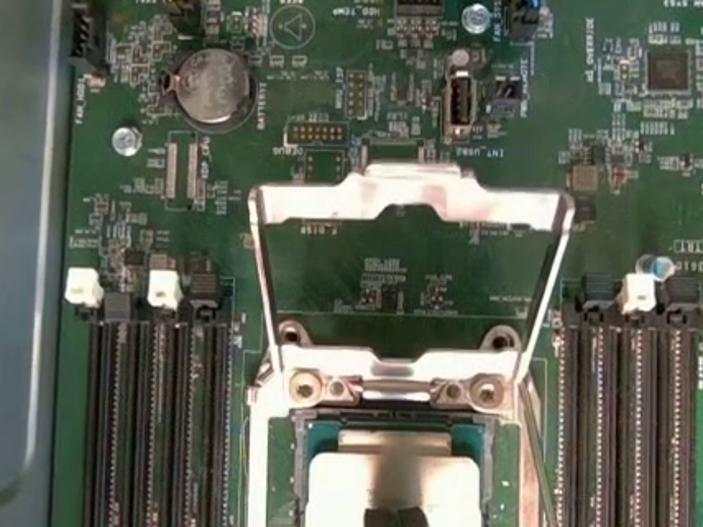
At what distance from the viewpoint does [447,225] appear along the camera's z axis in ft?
0.559

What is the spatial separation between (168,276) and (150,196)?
31 millimetres

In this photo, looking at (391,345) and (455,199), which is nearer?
(455,199)

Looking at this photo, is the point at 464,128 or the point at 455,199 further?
the point at 464,128

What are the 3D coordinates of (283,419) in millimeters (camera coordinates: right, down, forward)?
(-18, 41, 170)

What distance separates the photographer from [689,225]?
171mm

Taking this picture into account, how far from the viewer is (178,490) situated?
170 mm

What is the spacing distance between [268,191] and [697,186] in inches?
4.68

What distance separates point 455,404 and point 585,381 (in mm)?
34

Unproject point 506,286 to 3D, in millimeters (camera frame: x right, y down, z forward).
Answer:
(41, 6, 172)

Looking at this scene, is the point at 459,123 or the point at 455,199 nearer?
the point at 455,199

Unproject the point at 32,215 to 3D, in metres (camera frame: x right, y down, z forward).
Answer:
(-0.082, -0.012, 0.166)

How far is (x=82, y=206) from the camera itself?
177mm

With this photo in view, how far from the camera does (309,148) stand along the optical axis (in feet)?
0.578

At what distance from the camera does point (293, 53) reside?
0.583 feet

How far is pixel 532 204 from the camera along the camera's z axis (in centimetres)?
12.1

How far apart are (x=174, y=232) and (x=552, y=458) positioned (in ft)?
0.382

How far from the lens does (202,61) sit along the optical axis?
171 mm

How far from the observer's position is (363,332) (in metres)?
0.173

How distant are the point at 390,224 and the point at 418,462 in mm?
62

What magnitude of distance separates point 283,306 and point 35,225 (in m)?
0.067
